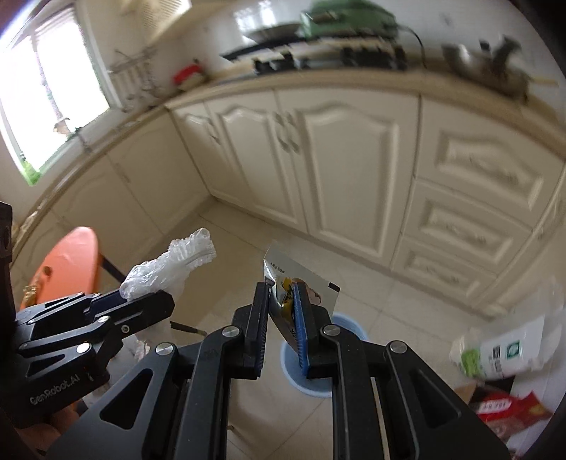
Find the distance between point (190, 188) and the camera. Reply in plain English.
It's 1.29 metres away.
Estimate the true distance between point (158, 245) and point (234, 223). Reply in plain English.
I get 0.52 metres.
packet visible? Answer yes or no.
Yes
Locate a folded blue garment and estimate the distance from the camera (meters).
I can't see the folded blue garment here.
